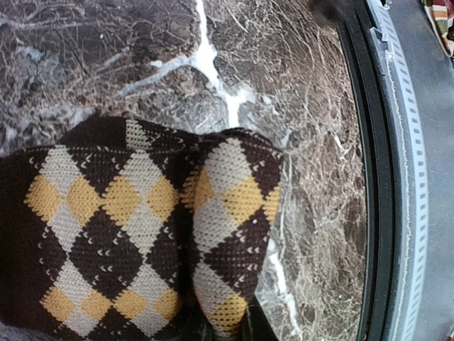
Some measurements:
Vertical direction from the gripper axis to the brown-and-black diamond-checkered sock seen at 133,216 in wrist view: Up
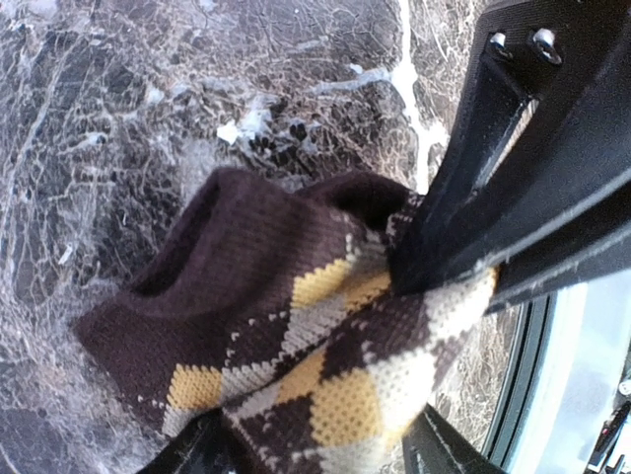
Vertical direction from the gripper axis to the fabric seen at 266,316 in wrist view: Up
